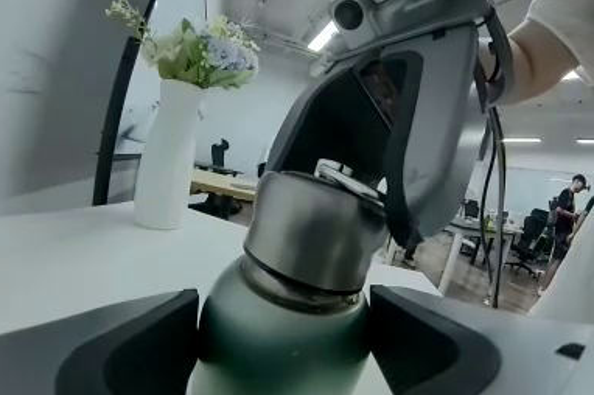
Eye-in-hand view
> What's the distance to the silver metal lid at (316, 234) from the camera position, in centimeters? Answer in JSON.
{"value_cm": 8.5}
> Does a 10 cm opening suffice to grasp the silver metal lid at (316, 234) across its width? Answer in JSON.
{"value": true}
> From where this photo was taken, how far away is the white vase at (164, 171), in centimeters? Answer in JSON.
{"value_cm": 34.6}
